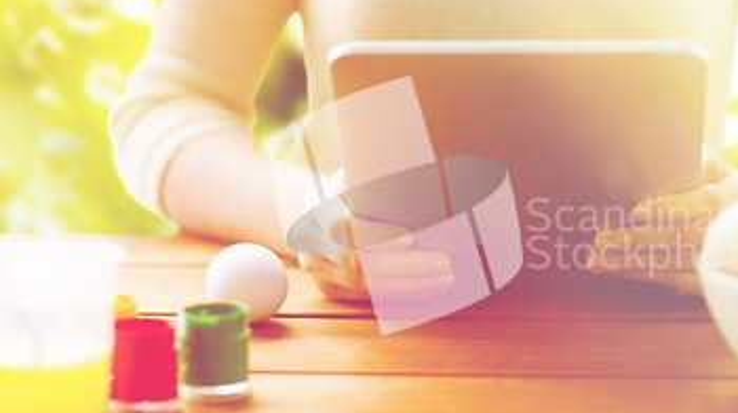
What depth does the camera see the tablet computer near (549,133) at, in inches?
Around 33.1 in
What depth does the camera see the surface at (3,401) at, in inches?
Around 26.6 in
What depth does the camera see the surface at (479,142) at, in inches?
Around 33.3 in
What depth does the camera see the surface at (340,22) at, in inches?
Around 47.9 in
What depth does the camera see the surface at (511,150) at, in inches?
Around 33.6 in
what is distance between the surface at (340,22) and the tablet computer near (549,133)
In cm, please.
Around 43.3 cm
